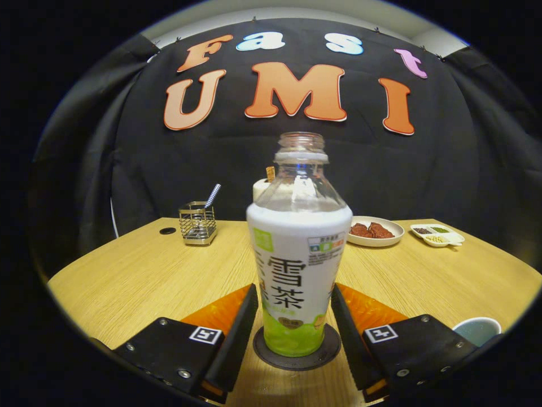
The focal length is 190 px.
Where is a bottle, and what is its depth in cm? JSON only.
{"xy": [298, 249], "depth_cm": 8.3}
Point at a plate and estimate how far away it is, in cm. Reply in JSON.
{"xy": [376, 243], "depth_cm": 36.0}
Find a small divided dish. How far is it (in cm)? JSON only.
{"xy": [437, 235], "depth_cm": 39.2}
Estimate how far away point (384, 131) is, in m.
0.536
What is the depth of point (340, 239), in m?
0.088
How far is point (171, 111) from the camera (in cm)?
48.6
